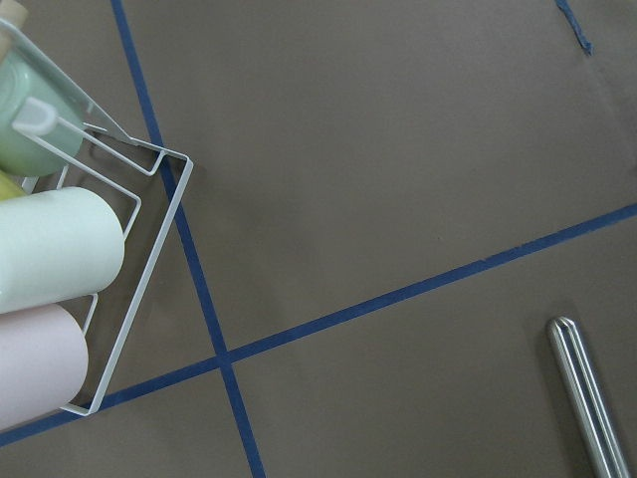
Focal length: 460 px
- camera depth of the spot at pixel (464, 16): 43.6 centimetres
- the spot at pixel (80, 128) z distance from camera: 33.5 centimetres
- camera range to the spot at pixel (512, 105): 41.8 centimetres
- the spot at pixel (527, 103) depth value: 41.8 centimetres
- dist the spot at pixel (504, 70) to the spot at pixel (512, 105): 3.5 centimetres
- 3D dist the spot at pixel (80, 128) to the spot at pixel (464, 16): 35.1 centimetres
